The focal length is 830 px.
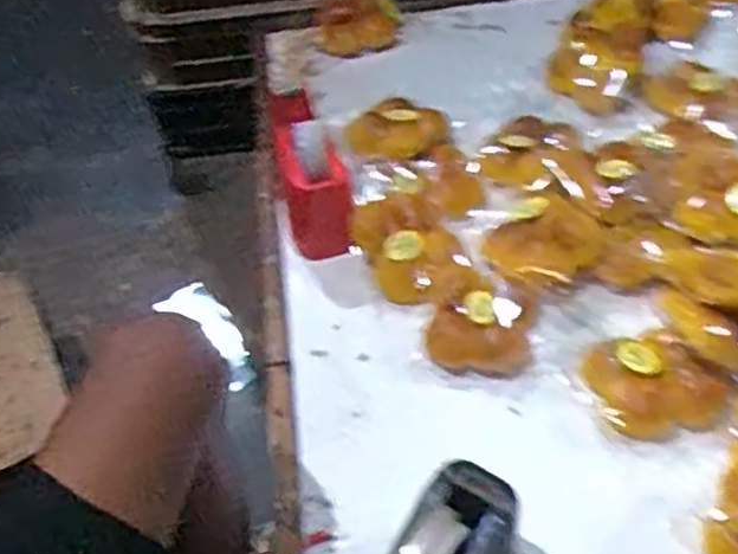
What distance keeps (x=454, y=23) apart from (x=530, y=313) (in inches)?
21.96

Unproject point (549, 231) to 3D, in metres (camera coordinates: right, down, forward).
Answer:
(0.190, -0.048, 0.871)

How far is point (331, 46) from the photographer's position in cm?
120.3

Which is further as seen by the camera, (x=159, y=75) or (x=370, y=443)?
(x=159, y=75)

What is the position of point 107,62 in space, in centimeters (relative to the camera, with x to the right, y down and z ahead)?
(-38.8, -31.9, 122.5)

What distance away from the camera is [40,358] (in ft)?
3.233

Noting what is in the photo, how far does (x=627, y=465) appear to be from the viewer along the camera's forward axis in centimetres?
72.5

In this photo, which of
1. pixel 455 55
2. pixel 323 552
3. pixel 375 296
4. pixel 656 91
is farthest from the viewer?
pixel 455 55

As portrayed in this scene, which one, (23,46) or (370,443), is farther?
(23,46)

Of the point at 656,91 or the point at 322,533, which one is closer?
the point at 322,533

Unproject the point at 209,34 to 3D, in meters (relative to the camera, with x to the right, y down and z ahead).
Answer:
(-0.229, -0.348, 1.186)

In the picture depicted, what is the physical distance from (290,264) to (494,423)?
28.3 cm

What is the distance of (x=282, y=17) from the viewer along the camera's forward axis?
1187mm

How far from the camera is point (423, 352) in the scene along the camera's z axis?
2.704ft

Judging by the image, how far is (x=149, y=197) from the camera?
132.6 cm

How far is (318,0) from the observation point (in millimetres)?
1143

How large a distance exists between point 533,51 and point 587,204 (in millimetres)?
468

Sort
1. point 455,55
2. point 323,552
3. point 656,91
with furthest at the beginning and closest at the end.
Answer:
point 455,55, point 656,91, point 323,552

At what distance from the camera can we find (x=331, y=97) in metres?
1.201

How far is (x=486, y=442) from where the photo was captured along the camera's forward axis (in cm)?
75.6

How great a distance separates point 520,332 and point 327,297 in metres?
0.206

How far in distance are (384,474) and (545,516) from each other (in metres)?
0.143

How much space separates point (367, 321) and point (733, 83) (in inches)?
22.00
